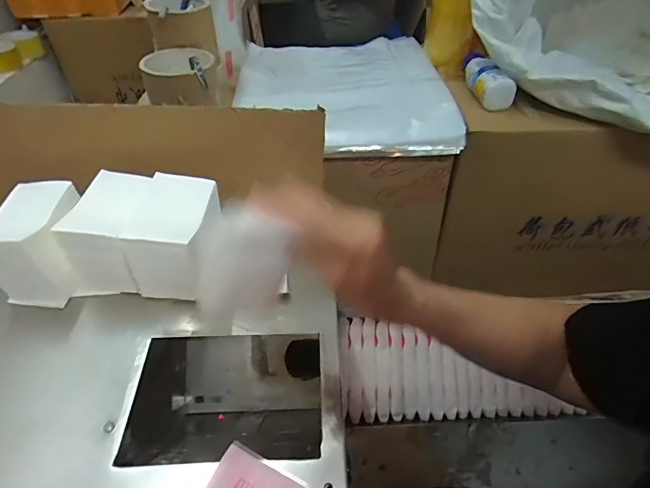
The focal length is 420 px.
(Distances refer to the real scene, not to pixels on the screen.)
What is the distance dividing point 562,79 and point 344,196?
13.64 inches

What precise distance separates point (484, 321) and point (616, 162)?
45.2 cm

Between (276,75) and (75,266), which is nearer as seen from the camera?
(75,266)

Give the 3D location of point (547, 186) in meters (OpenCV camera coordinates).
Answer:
(0.359, -0.093, 0.684)

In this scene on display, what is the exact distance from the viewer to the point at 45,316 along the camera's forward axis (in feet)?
1.530

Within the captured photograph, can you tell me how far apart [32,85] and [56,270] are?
85.5 cm

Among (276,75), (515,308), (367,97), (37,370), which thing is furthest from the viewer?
(276,75)

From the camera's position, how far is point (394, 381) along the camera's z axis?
1.598 ft

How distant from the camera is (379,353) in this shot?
49.0cm

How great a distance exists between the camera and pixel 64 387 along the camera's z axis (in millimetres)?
427

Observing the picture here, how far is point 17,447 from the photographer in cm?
38.5

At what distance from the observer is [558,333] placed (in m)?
0.387

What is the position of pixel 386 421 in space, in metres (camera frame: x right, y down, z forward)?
(0.069, 0.199, 0.477)

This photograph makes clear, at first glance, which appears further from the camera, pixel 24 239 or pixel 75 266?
pixel 75 266

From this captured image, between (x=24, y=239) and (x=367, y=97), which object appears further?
(x=367, y=97)

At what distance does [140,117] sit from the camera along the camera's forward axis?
1.530 ft

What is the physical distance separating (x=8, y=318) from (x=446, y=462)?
37.08 inches

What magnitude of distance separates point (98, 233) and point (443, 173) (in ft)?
1.568

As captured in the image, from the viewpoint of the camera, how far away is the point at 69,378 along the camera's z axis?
17.00 inches

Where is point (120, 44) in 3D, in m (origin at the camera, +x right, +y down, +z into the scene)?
(-0.529, -0.516, 1.098)

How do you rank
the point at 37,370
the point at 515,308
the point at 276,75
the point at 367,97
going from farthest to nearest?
the point at 276,75, the point at 367,97, the point at 37,370, the point at 515,308

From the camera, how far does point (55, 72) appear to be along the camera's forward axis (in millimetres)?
1124

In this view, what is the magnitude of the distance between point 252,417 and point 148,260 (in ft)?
0.776
